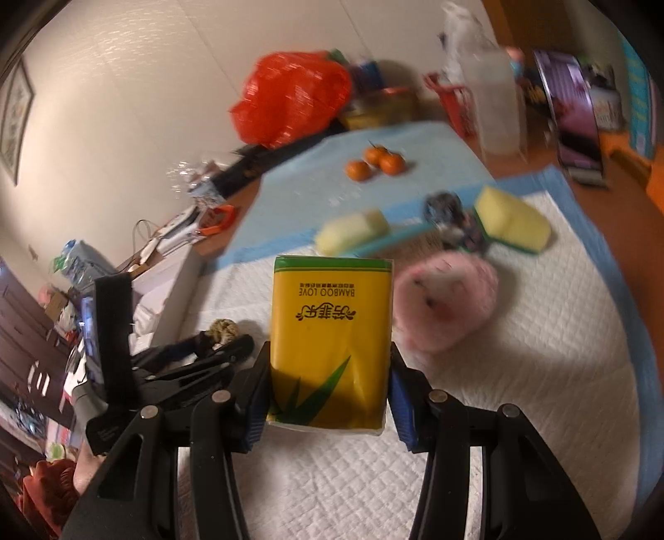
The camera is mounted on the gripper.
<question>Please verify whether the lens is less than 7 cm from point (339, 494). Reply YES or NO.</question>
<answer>NO</answer>
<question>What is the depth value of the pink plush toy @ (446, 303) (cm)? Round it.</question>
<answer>About 14 cm</answer>
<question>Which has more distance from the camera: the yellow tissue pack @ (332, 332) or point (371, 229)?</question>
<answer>Point (371, 229)</answer>
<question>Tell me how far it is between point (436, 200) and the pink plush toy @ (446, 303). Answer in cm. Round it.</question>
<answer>About 11 cm</answer>
